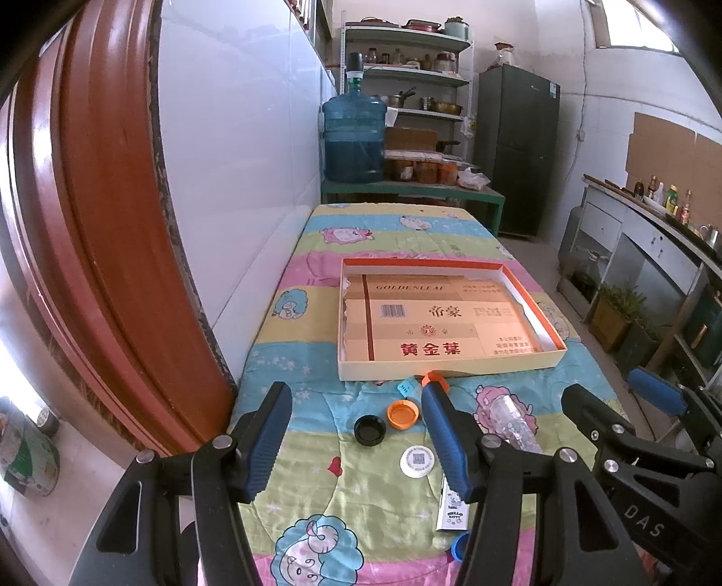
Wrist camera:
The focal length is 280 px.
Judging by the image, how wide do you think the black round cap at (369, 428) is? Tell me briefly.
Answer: About 3.0 centimeters across.
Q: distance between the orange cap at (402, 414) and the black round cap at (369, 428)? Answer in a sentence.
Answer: My estimate is 3.7 centimeters.
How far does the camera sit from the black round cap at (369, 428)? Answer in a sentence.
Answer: Its depth is about 25.1 centimeters.
